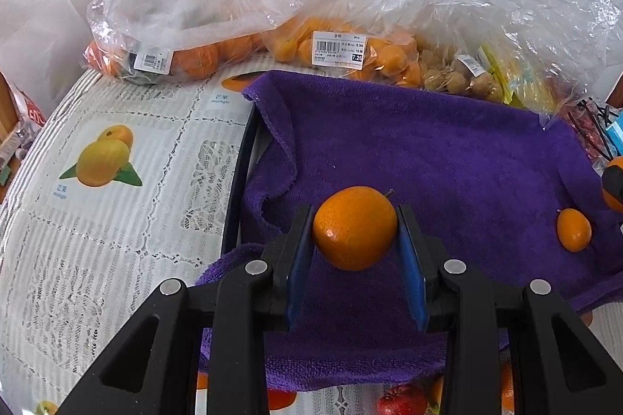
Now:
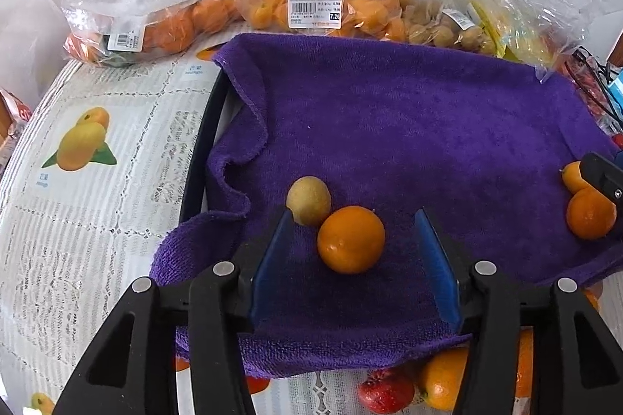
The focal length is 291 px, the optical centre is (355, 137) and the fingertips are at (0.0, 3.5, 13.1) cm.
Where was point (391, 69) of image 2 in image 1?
[408, 113]
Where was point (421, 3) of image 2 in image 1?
[439, 50]
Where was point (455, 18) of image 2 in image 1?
[468, 65]
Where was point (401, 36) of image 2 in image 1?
[418, 80]
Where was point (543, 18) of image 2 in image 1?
[551, 71]
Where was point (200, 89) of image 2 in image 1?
[227, 119]
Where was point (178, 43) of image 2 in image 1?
[204, 69]
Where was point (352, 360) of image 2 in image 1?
[375, 376]
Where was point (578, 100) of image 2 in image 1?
[577, 145]
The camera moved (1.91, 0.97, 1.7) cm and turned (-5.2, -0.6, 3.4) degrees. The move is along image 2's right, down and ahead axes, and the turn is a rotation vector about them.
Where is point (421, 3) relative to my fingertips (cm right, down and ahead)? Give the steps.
Same point in image 1: (439, 50)
Lens distortion: too large to triangulate
Depth by eye: about 28.6 cm
Right of the camera: about 7.2 cm
Down from the camera: about -14.6 cm
Offset = (right, down, depth) - fingertips = (7.2, -14.6, 28.6) - (0.0, 3.5, 13.1) = (7.2, -18.1, 15.5) cm
Between the fingers? no
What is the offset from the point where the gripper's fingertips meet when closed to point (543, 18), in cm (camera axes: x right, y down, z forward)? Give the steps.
Same point in image 1: (551, 71)
Lens distortion: too large to triangulate
Depth by eye: about 19.7 cm
Right of the camera: about 16.4 cm
Down from the camera: about -10.4 cm
Offset = (right, down, depth) - fingertips = (16.4, -10.4, 19.7) - (0.0, 3.5, 13.1) = (16.4, -13.9, 6.6) cm
Between the fingers? no
